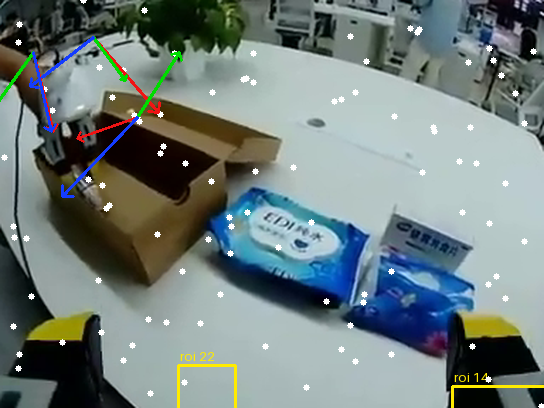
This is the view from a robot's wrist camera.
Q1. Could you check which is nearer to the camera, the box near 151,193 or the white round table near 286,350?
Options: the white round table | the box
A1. the white round table

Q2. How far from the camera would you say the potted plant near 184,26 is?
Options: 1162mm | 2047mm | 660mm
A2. 660mm

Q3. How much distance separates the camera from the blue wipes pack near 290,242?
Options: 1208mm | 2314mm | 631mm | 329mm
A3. 329mm

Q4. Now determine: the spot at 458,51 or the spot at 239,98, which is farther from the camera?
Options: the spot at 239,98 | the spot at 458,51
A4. the spot at 458,51

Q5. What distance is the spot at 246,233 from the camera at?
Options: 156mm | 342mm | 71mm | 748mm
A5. 342mm

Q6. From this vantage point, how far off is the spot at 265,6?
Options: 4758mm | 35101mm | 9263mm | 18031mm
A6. 4758mm

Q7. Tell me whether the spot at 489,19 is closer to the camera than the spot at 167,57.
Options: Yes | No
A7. No

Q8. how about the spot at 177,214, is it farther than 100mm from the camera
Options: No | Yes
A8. Yes

